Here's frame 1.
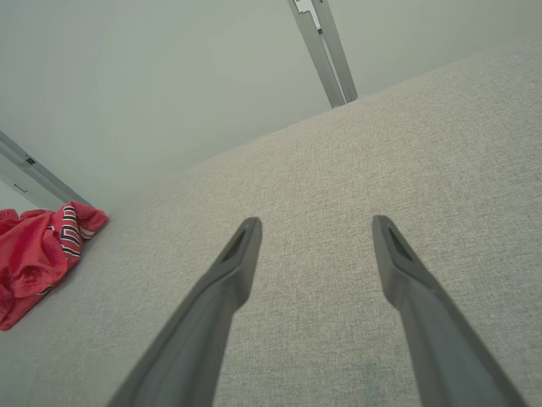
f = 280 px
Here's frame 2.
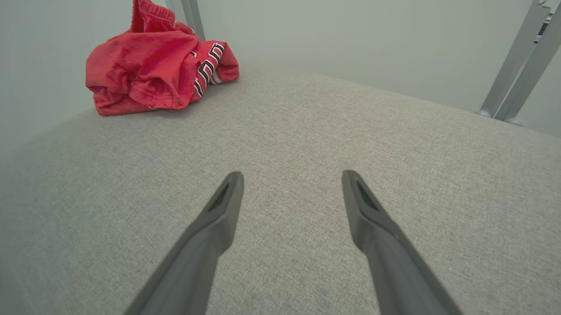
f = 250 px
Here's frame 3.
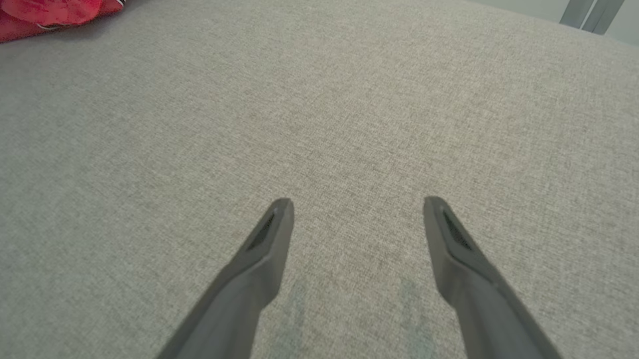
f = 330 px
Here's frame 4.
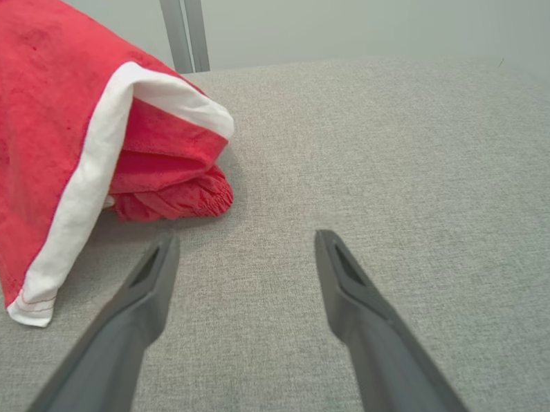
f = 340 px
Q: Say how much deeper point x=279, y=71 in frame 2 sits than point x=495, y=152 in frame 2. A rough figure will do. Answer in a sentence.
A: The front-to-back separation from point x=495, y=152 in frame 2 back to point x=279, y=71 in frame 2 is 20 cm.
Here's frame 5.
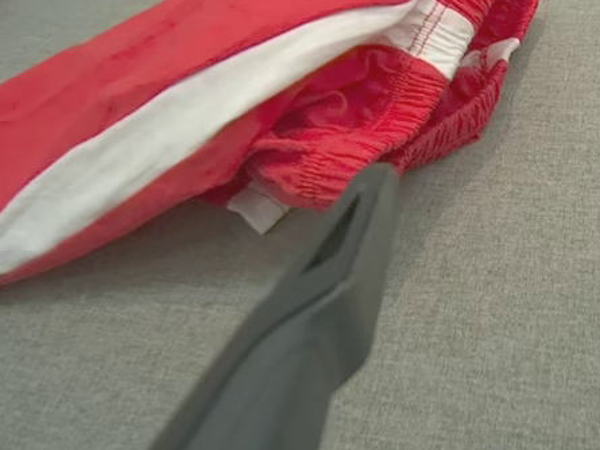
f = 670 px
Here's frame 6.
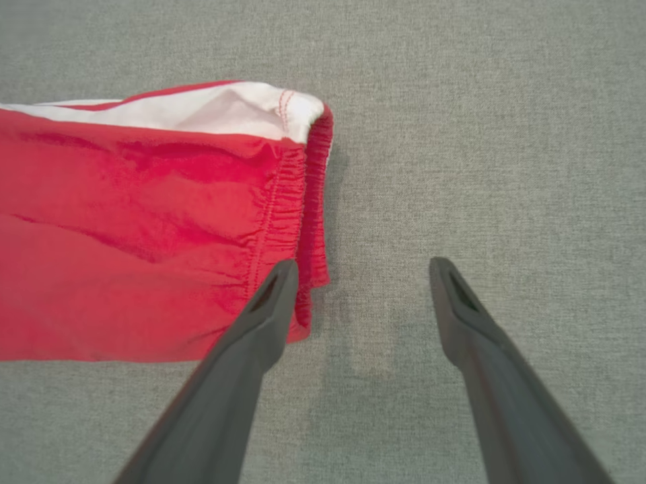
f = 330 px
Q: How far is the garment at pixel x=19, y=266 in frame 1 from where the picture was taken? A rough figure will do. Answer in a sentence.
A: Along the camera's viewing axis, the garment at pixel x=19, y=266 in frame 1 is 43 cm out.
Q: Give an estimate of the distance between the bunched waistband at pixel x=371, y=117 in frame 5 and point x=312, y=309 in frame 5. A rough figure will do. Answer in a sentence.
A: distance from the bunched waistband at pixel x=371, y=117 in frame 5 to point x=312, y=309 in frame 5 is roughly 16 cm
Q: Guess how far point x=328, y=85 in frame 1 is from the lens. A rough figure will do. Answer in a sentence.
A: From the lens, point x=328, y=85 in frame 1 is about 70 cm away.
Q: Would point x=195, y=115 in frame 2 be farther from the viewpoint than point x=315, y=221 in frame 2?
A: Yes
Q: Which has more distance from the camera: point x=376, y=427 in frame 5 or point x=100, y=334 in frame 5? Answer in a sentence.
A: Checking point x=100, y=334 in frame 5 against point x=376, y=427 in frame 5, the farther from the camera turns out to be point x=100, y=334 in frame 5.
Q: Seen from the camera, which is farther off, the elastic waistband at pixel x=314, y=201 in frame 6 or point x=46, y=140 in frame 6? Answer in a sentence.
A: When the elastic waistband at pixel x=314, y=201 in frame 6 and point x=46, y=140 in frame 6 are compared by camera distance, the farther is point x=46, y=140 in frame 6.
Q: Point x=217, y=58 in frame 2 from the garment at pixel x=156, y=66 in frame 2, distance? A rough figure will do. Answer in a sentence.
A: Point x=217, y=58 in frame 2 and the garment at pixel x=156, y=66 in frame 2 are 9 cm apart.
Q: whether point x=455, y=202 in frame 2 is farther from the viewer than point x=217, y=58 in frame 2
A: No
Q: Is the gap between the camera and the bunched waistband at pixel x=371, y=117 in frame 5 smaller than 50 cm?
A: Yes
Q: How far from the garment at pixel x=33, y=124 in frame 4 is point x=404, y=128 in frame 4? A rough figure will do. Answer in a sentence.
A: Measured point to point, point x=404, y=128 in frame 4 and the garment at pixel x=33, y=124 in frame 4 are 28 cm apart.
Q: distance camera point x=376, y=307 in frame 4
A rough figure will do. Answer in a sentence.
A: Point x=376, y=307 in frame 4 appears at a camera distance of 8 cm.
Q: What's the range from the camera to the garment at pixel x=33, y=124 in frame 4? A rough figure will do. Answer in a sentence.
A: The distance between the lens and the garment at pixel x=33, y=124 in frame 4 is 17 cm.
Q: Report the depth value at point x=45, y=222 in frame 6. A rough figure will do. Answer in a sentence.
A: The z-distance from the camera to point x=45, y=222 in frame 6 is 18 cm.
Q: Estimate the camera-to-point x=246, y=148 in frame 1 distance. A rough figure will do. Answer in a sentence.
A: The distance from the camera to point x=246, y=148 in frame 1 is 48 cm.
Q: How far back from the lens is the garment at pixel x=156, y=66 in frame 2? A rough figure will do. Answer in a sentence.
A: Relative to the camera, the garment at pixel x=156, y=66 in frame 2 sits at a depth of 33 cm.
